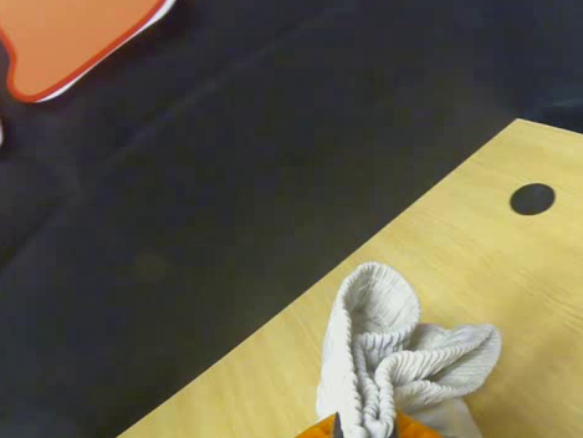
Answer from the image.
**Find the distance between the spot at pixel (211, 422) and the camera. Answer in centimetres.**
Approximately 40 cm.

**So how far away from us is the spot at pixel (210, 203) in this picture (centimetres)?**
Approximately 41 cm.

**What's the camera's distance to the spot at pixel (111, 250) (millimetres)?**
Approximately 392 mm.

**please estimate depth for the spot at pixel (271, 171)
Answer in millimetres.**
Approximately 418 mm.

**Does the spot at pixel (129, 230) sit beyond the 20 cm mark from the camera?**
Yes.

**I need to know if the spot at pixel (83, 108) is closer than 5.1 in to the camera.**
No.

